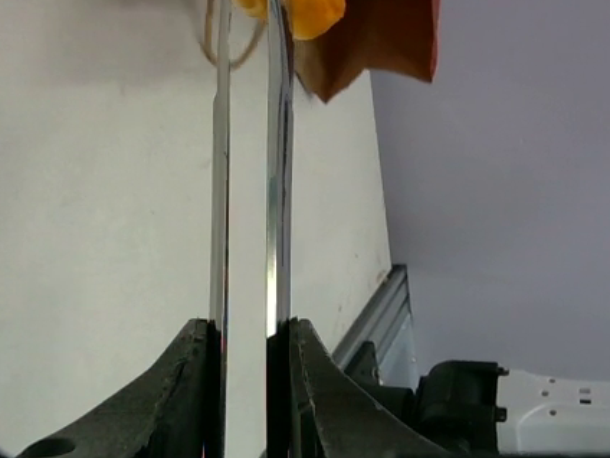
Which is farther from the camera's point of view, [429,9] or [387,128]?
[387,128]

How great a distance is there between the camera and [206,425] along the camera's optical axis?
0.108 metres

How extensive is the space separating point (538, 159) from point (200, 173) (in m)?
0.505

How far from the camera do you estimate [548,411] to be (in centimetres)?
44.7

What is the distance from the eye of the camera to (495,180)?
0.730m

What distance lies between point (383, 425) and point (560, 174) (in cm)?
69.7

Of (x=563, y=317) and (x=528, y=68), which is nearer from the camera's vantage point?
(x=528, y=68)

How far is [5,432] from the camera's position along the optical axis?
216 mm

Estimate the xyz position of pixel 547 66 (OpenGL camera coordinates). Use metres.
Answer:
(0.288, 0.192, -0.671)

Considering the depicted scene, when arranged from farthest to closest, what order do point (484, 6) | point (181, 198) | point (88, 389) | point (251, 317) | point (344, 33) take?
point (484, 6) > point (344, 33) > point (251, 317) > point (181, 198) > point (88, 389)

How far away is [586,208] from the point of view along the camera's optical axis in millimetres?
697

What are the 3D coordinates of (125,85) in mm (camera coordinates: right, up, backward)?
(-93, 74, -287)

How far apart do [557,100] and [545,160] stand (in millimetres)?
74

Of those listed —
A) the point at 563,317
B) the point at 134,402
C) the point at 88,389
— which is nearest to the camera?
the point at 134,402

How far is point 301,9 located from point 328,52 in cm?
27.3

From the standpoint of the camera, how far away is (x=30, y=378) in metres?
0.228

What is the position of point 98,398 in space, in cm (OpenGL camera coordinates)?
(-9.8, -8.0, -26.3)

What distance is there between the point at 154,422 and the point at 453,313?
766mm

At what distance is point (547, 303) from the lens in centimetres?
74.8

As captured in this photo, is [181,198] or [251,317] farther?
[251,317]

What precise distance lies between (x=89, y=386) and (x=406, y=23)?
0.345m

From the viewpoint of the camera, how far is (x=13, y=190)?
22.4 centimetres

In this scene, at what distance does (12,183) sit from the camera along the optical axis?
223 mm
